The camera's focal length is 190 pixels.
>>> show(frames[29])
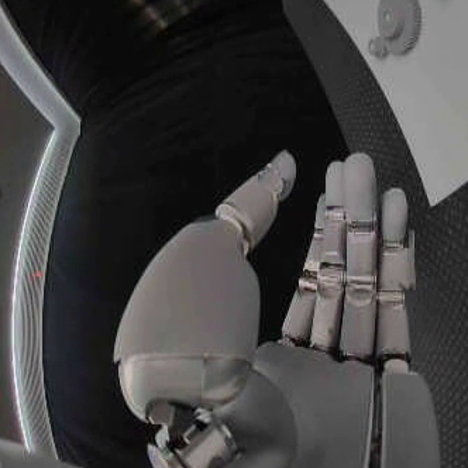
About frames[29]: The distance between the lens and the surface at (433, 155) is 110 mm.
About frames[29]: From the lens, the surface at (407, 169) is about 155 mm away.
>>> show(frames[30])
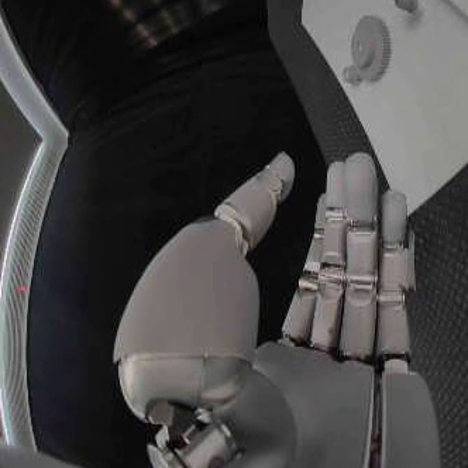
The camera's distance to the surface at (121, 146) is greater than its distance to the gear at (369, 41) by 901 mm.
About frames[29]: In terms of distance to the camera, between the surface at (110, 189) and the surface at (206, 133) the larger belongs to the surface at (110, 189).
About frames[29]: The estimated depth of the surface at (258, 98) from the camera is 743 mm.
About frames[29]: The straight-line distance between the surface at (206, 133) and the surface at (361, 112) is 698 mm.
